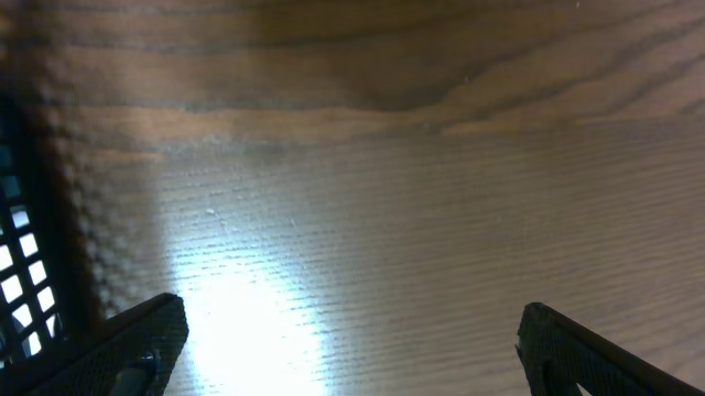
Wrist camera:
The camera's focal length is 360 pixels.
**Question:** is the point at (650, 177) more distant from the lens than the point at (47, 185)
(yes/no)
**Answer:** Yes

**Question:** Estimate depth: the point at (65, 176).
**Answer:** 16.5 cm

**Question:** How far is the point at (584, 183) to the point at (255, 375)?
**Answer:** 21.7 cm

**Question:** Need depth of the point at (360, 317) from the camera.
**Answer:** 20.1 cm

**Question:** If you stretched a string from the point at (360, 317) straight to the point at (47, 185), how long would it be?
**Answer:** 16.8 cm

